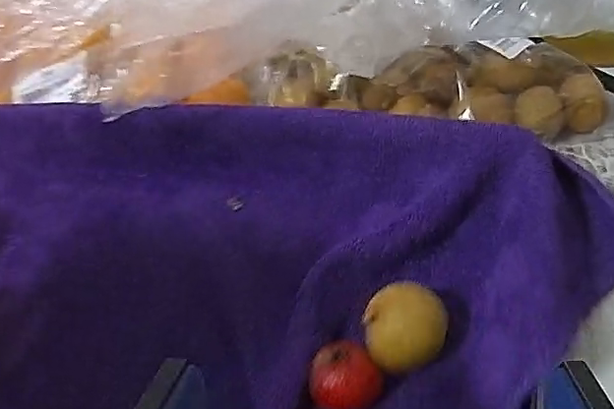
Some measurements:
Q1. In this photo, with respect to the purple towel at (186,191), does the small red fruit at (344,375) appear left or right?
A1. Right.

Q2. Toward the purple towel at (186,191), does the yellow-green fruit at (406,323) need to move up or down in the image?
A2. Up.

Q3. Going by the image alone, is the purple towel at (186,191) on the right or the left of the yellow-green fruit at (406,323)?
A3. Left.

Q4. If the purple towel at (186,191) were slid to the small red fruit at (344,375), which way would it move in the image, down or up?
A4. Down.

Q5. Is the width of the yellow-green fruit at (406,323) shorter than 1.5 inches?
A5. Yes.

